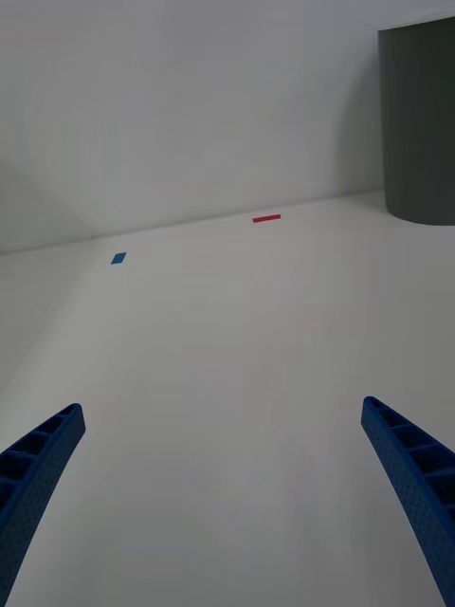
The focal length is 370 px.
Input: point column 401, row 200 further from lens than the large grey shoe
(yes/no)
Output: I can't find the large grey shoe in this picture.
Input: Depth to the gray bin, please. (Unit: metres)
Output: approx. 0.435 m
